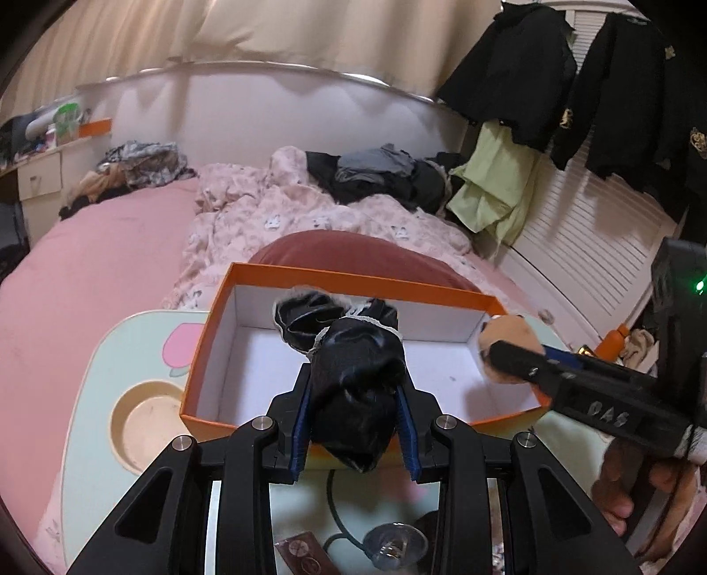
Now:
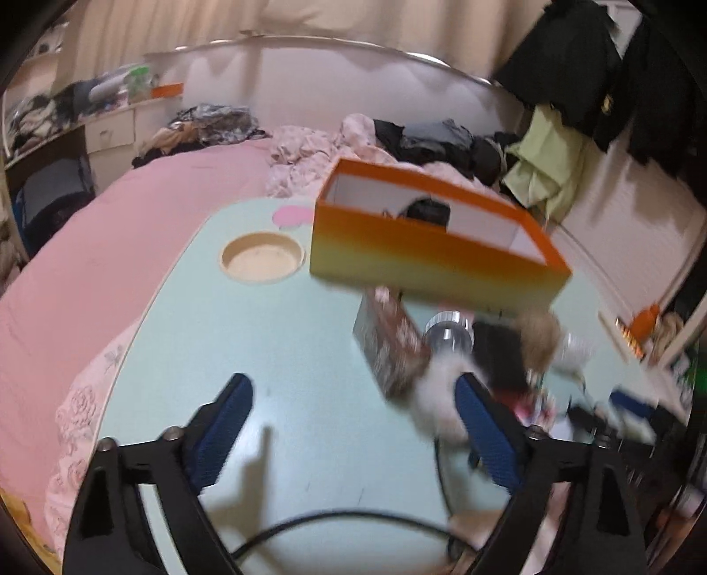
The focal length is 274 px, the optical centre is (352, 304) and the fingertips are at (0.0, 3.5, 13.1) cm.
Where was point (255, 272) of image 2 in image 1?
[149, 444]
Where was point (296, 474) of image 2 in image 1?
out of view
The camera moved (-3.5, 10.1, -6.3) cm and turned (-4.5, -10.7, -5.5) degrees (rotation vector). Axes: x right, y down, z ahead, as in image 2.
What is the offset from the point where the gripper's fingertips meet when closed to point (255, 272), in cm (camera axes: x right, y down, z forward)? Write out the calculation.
Same point in image 1: (149, 444)
Lens distortion: too large to triangulate
Depth by eye ≈ 21.8 cm
Right of the camera ≈ -8.2 cm
Down from the camera ≈ -2.6 cm
From the fingertips = (right, down, depth) - fingertips = (-8.2, -2.6, 21.8) - (0.0, 3.5, 13.1) = (-8.2, -6.1, 8.7) cm
Between the fingers? no
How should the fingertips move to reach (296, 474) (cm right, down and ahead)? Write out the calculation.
Same point in image 1: out of view, so can't triangulate
Depth by eye ≈ 11.6 cm
Right of the camera ≈ -2.8 cm
Down from the camera ≈ 8.5 cm
From the fingertips = (right, down, depth) - fingertips = (-2.8, 8.5, 11.6) - (0.0, 3.5, 13.1) = (-2.8, 5.0, -1.5) cm
Between the fingers? no
